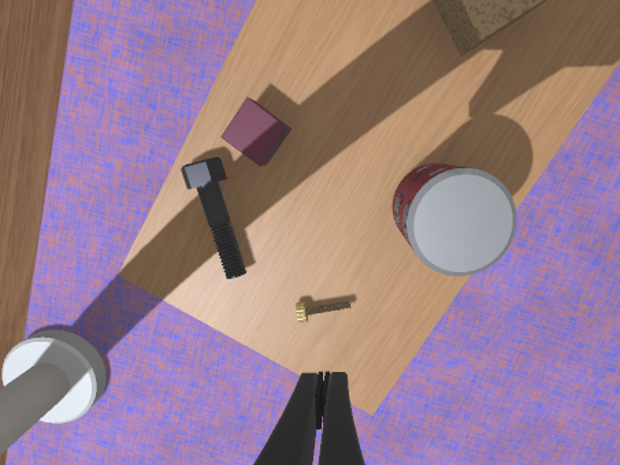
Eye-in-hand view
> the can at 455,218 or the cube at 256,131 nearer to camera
the can
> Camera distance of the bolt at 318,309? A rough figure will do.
around 0.43 m
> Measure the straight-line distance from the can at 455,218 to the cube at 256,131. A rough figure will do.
around 0.17 m
